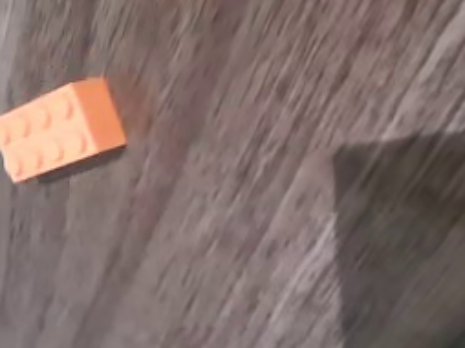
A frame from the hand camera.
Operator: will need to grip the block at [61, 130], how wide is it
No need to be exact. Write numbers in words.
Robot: two centimetres
